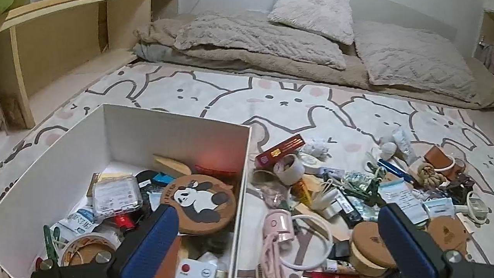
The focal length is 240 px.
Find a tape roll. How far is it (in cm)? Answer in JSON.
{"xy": [288, 169], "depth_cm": 37.0}
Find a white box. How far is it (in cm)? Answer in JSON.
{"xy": [115, 136], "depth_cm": 34.9}
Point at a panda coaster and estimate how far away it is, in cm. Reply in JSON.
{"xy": [204, 203], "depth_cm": 28.0}
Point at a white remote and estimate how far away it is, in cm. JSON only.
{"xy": [195, 276], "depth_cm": 19.1}
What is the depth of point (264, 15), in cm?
103.8
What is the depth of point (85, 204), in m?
0.271
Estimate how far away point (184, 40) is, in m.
0.803
